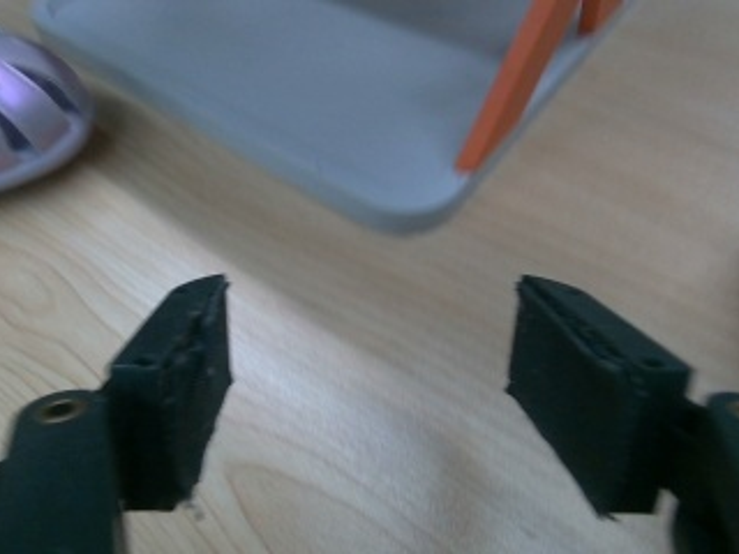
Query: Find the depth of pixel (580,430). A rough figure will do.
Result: Its depth is about 8 centimetres.
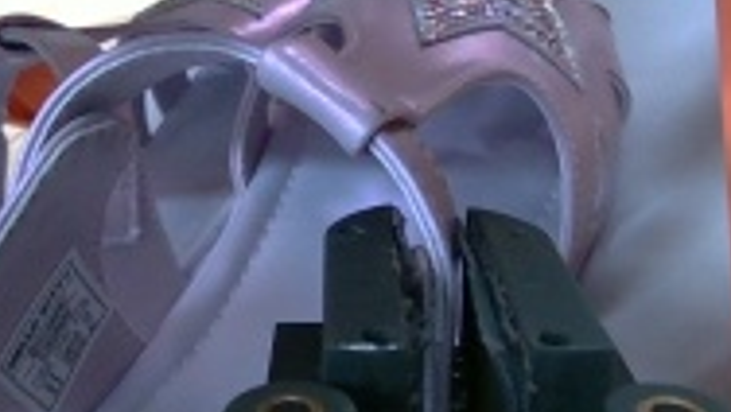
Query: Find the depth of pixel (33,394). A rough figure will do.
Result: Its depth is about 15 centimetres.
